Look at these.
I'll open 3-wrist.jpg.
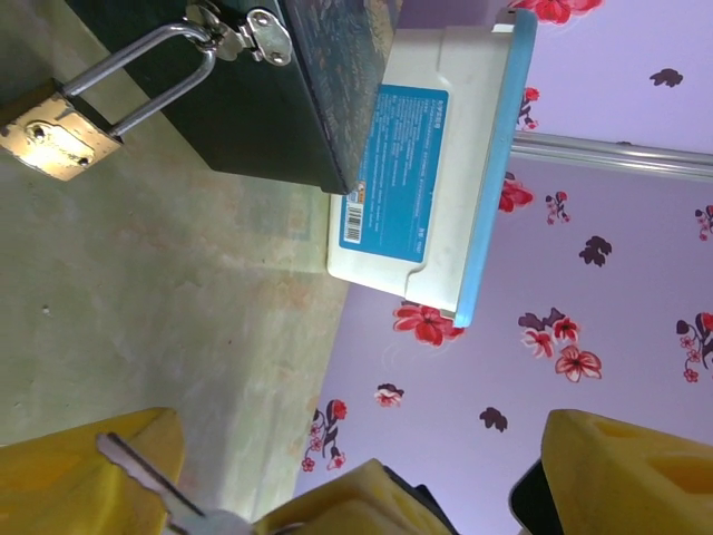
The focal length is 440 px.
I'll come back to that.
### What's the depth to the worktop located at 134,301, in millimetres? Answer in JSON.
{"result_mm": 216}

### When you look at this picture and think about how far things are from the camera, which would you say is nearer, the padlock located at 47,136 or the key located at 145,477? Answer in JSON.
{"result": "key"}

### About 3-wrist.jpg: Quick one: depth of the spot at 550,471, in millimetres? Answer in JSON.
{"result_mm": 91}

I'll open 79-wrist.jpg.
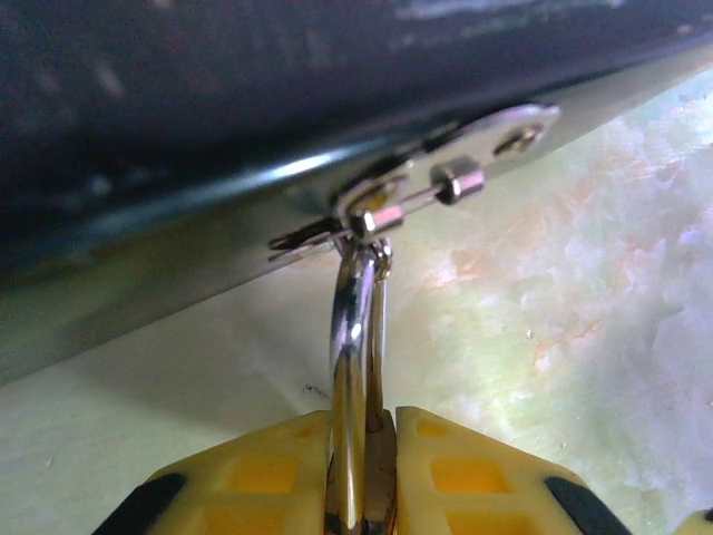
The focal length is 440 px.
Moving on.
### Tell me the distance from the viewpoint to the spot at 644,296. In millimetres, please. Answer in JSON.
{"result_mm": 163}

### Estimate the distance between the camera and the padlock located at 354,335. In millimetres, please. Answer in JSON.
{"result_mm": 58}

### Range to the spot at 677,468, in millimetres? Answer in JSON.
{"result_mm": 153}

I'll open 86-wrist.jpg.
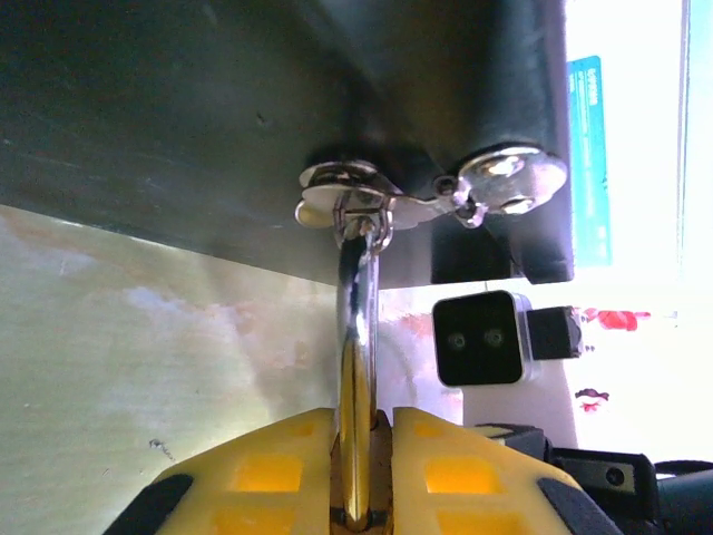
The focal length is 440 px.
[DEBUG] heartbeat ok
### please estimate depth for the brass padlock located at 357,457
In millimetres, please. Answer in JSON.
{"result_mm": 64}

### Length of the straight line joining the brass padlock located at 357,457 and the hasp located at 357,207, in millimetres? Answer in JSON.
{"result_mm": 37}

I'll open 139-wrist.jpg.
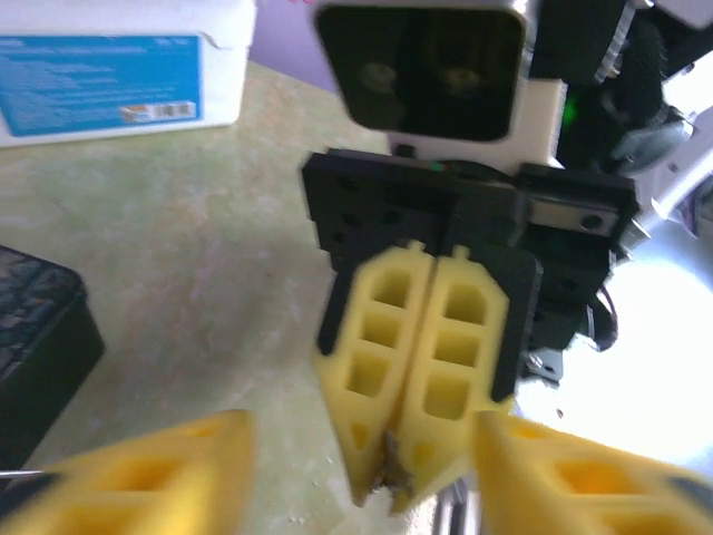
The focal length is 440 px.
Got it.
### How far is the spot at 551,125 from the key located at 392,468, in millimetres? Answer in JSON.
{"result_mm": 101}

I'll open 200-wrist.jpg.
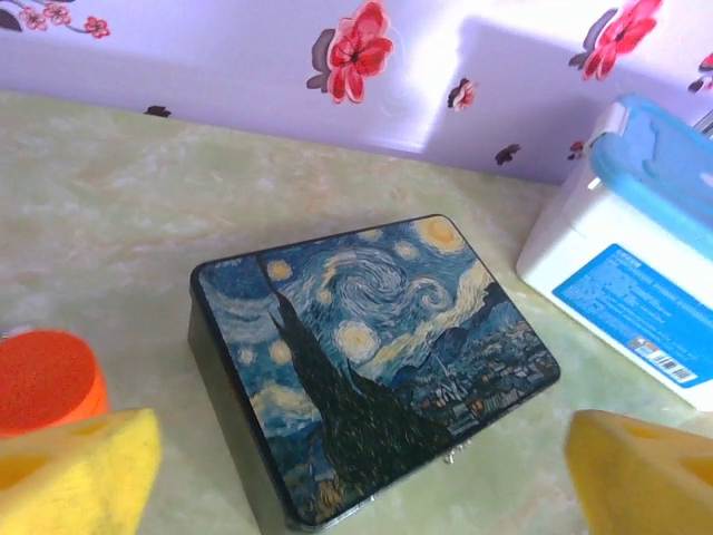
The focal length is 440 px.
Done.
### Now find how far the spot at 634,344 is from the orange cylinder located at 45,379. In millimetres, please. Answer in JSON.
{"result_mm": 545}

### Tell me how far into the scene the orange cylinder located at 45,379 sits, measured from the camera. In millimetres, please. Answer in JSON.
{"result_mm": 200}

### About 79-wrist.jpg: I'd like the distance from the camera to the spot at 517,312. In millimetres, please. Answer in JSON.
{"result_mm": 137}

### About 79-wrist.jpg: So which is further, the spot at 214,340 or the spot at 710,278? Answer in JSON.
{"result": "spot at 710,278"}

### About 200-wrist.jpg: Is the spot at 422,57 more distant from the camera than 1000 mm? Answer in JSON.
{"result": false}

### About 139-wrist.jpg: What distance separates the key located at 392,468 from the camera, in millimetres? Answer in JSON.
{"result_mm": 103}

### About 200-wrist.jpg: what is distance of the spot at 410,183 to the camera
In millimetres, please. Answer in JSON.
{"result_mm": 574}

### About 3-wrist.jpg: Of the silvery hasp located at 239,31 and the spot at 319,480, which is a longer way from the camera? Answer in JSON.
{"result": "spot at 319,480"}

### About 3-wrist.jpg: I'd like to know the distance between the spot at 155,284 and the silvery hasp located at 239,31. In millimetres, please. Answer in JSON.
{"result_mm": 141}

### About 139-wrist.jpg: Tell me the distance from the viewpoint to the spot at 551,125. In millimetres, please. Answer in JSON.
{"result_mm": 123}

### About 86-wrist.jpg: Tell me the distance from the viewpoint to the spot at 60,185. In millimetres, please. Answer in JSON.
{"result_mm": 61}

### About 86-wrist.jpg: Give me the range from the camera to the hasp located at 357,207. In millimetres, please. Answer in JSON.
{"result_mm": 63}

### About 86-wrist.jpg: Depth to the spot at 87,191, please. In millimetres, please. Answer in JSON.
{"result_mm": 63}

